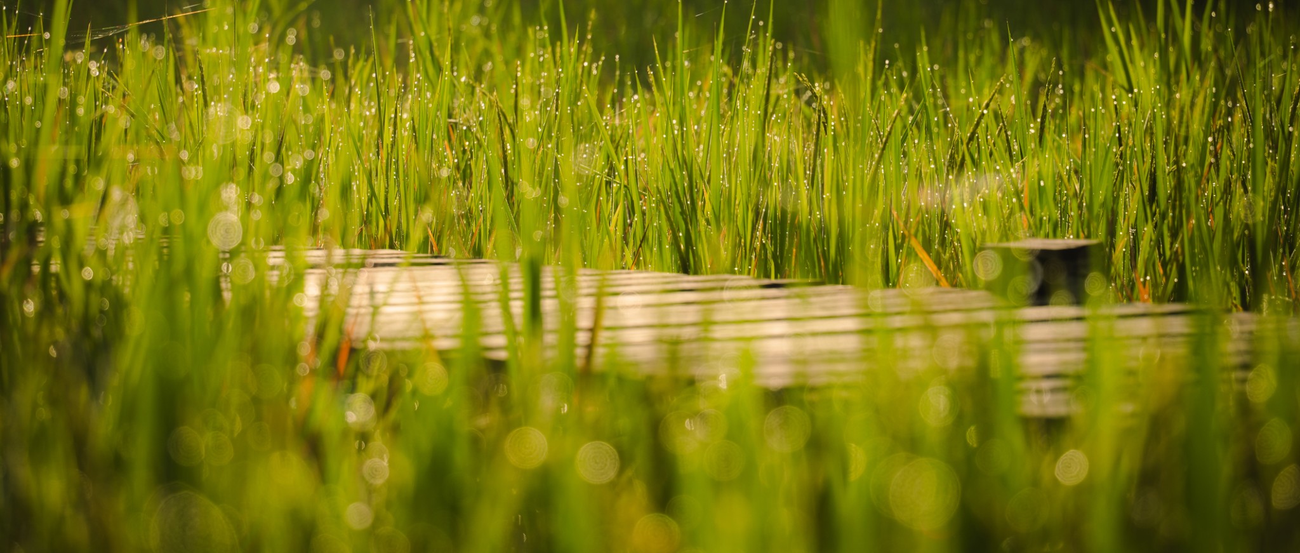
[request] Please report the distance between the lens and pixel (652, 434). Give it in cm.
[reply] 152.2 centimetres
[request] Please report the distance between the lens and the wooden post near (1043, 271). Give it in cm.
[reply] 187.5 centimetres
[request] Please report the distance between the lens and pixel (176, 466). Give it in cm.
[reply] 148.4 centimetres
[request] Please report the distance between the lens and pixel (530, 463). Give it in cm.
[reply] 144.1 centimetres
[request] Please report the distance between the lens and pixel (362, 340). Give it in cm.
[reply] 169.5 centimetres
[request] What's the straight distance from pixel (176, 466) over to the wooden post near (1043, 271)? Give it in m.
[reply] 0.992 metres
